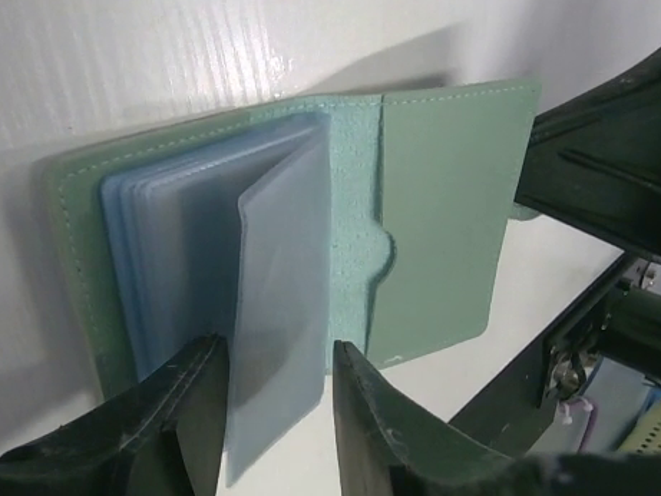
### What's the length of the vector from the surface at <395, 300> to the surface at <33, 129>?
Around 130 mm, point to point.

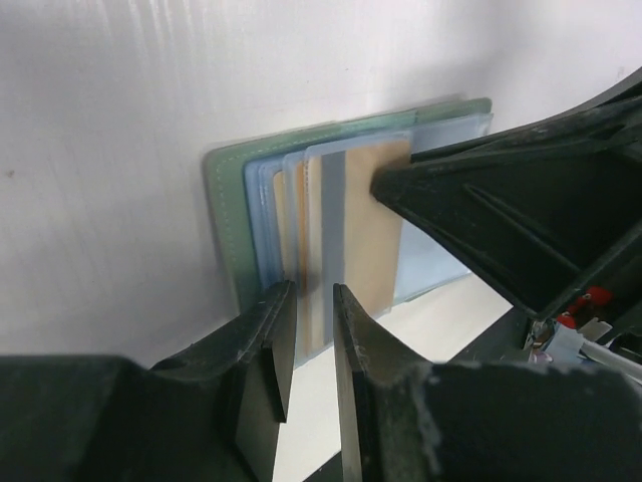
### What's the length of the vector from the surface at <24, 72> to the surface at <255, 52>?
Around 62 mm, point to point.

